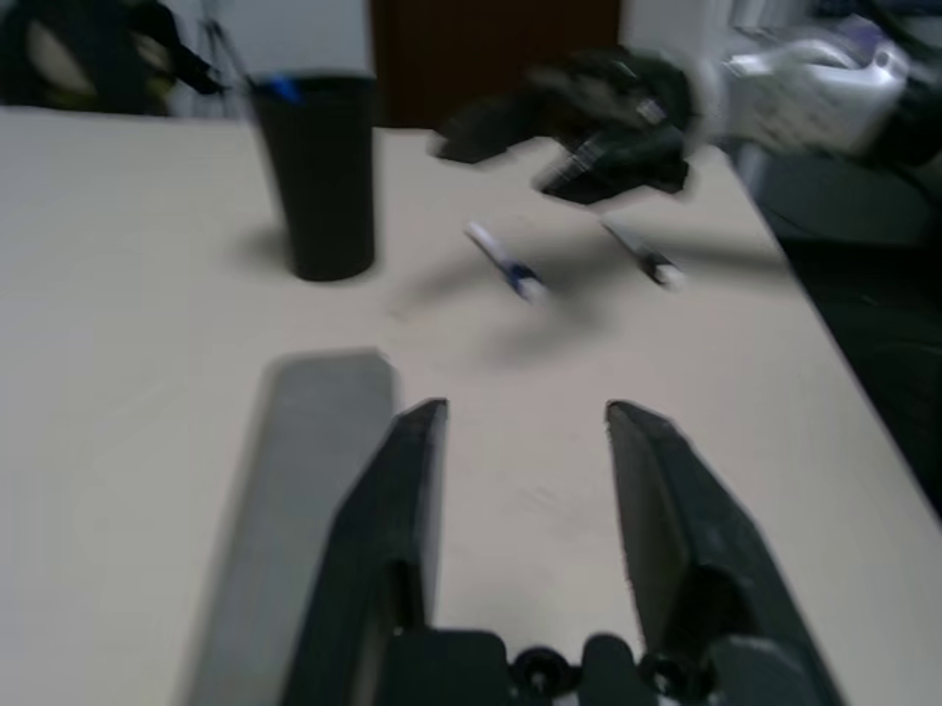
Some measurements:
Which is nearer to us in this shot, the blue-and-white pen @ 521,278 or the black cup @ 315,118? the black cup
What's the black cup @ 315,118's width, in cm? approx. 5.6 cm
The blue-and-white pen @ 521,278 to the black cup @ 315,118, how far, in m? approx. 0.149 m
